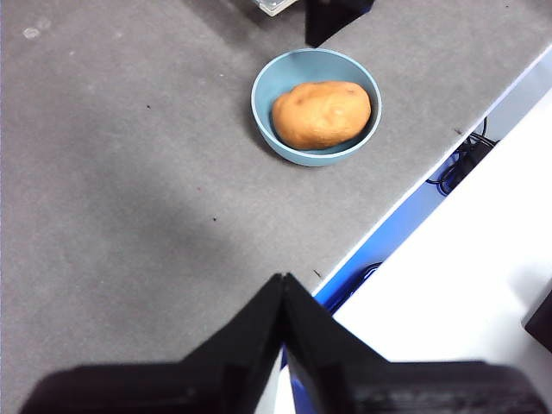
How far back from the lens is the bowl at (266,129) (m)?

Looks like 0.383 m.

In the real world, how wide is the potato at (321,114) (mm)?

I'd say 62 mm.

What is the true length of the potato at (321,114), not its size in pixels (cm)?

Looks like 9.2 cm.

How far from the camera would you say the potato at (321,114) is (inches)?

That's 13.8 in.

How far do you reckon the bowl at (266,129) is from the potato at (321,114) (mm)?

Close to 60 mm.

